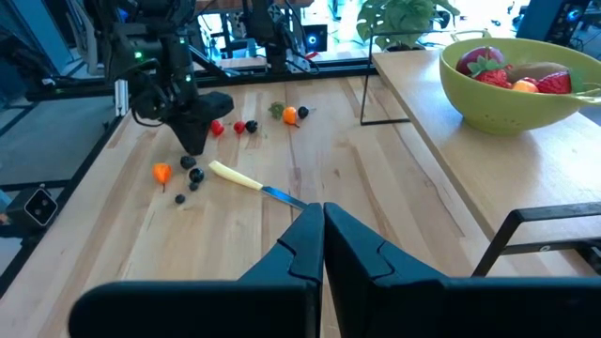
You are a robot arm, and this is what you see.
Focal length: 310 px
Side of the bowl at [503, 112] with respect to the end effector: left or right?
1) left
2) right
2

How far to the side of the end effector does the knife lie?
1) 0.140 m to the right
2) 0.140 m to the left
2

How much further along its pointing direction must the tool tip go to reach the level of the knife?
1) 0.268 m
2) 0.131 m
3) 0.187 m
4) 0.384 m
4

